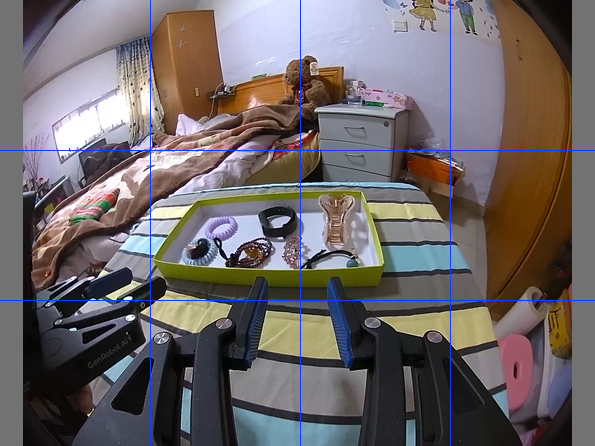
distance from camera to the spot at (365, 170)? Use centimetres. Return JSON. {"result_cm": 96.4}
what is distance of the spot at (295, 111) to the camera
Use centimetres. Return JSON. {"result_cm": 108.4}
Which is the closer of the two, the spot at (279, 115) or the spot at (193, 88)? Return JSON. {"result": "spot at (279, 115)"}
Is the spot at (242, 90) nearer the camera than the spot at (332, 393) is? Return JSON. {"result": false}
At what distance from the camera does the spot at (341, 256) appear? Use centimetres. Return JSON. {"result_cm": 24.9}
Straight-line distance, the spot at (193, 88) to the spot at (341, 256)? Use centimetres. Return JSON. {"result_cm": 230.7}
